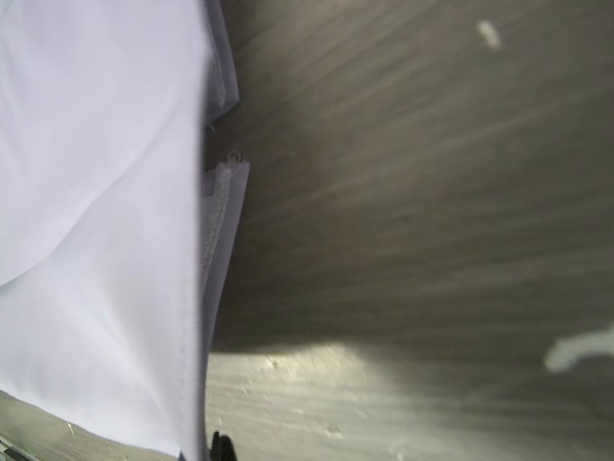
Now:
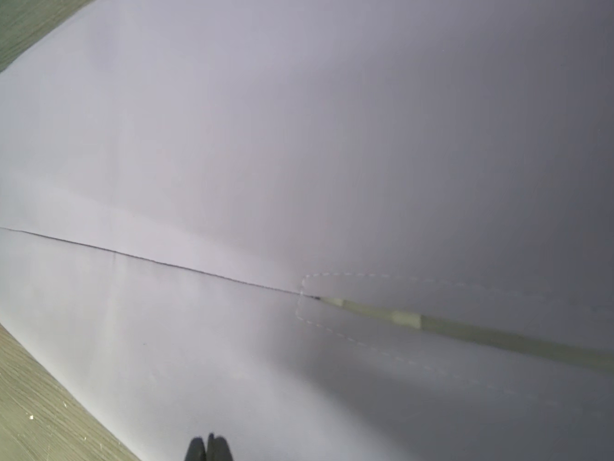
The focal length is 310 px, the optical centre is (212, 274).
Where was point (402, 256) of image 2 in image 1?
out of view
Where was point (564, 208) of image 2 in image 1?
out of view
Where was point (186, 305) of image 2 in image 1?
out of view
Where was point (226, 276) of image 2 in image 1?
out of view
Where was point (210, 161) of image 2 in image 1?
out of view
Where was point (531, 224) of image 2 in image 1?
out of view
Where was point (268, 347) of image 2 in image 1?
out of view
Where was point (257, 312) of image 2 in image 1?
out of view
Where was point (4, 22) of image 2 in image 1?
out of view
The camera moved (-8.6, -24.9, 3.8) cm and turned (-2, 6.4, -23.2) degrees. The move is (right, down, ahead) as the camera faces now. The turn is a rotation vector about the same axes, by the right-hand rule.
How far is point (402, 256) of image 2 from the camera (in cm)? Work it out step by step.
Same point in image 1: out of view, so can't triangulate
Estimated depth: about 9.3 cm
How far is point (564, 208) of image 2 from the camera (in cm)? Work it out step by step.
Same point in image 1: out of view, so can't triangulate
Estimated depth: about 7.6 cm
